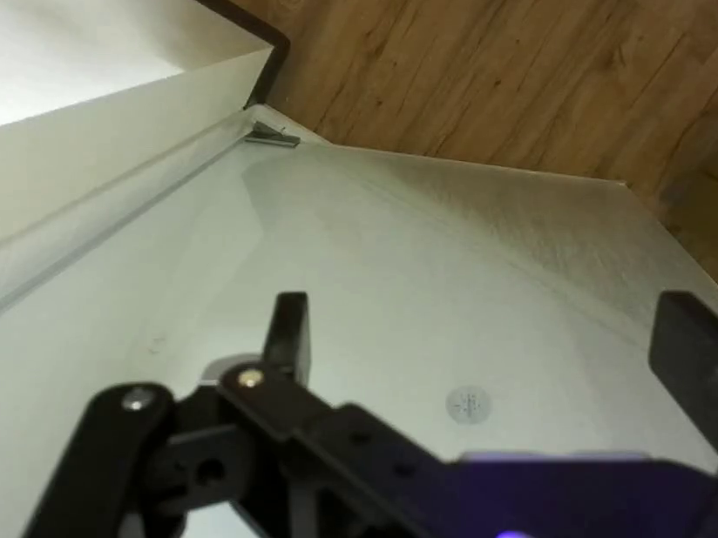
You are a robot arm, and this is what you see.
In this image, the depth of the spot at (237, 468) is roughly 117 millimetres.
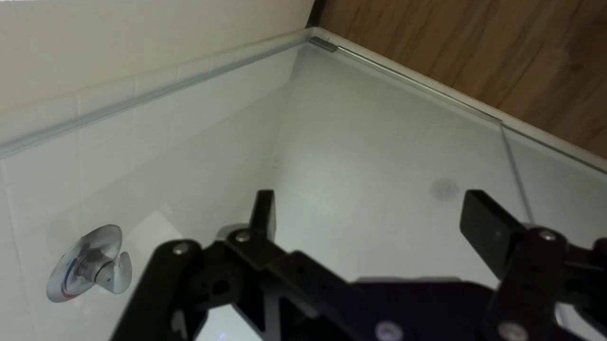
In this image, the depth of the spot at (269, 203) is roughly 142 millimetres.
